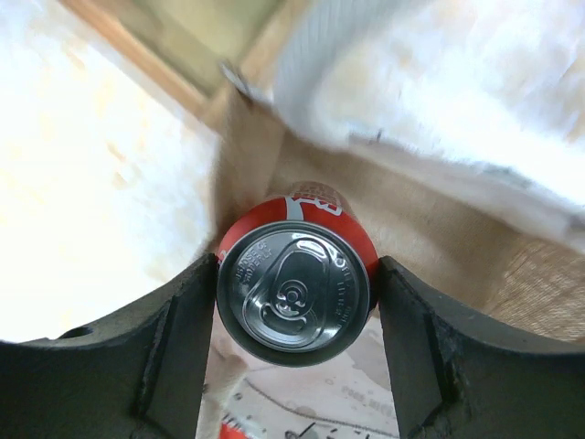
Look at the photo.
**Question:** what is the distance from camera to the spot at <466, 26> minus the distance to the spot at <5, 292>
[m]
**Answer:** -0.073

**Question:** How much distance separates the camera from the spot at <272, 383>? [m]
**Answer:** 0.184

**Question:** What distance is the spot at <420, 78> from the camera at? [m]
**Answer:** 0.272

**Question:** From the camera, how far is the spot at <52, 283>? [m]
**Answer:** 0.329

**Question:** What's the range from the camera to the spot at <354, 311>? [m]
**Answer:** 0.129

